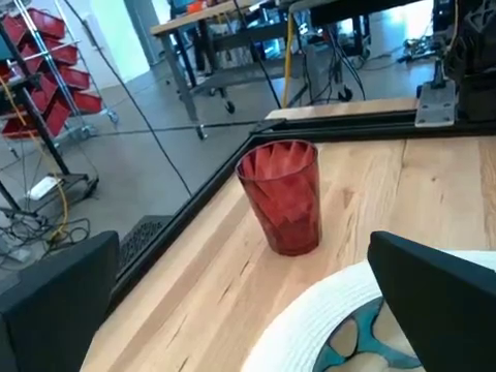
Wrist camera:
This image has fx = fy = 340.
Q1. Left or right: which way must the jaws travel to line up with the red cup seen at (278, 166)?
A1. My answer: right.

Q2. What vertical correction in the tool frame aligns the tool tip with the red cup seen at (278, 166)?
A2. Go 6.0cm down.

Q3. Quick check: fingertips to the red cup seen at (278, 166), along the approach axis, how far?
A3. The red cup seen at (278, 166): 30.3cm.

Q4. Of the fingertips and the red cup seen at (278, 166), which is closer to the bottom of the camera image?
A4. The fingertips are nearer the bottom of the camera image than the red cup seen at (278, 166).

